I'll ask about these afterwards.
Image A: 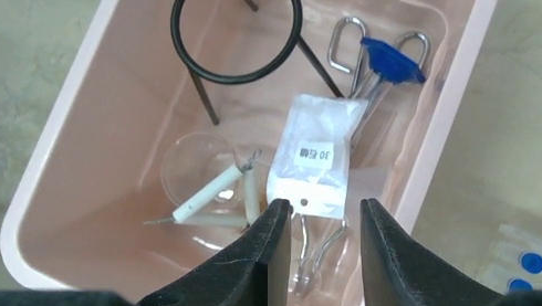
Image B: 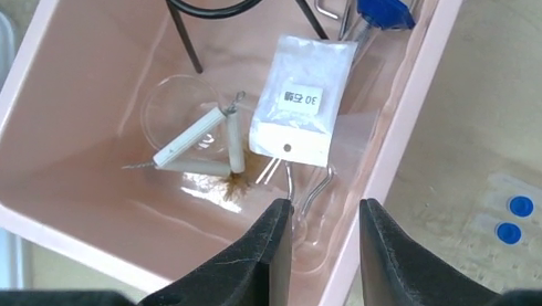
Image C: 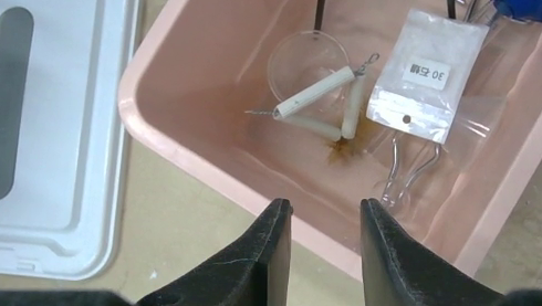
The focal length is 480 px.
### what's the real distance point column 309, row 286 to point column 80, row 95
0.260 m.

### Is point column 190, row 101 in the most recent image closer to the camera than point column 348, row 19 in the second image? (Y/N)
Y.

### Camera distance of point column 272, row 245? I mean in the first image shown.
0.104 m.

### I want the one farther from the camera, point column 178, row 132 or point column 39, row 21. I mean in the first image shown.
Point column 39, row 21.

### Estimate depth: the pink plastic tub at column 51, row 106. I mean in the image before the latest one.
0.301 m.

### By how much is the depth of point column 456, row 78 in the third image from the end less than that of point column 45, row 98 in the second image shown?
0.048 m.

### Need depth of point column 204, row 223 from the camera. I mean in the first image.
0.355 m.

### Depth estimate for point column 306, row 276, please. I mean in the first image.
0.383 m.

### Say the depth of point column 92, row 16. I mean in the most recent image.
0.453 m.

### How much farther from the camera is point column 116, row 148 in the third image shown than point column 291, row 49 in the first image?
0.147 m.

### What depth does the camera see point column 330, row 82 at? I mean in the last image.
0.315 m.

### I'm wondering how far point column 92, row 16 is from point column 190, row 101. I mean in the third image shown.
0.191 m.

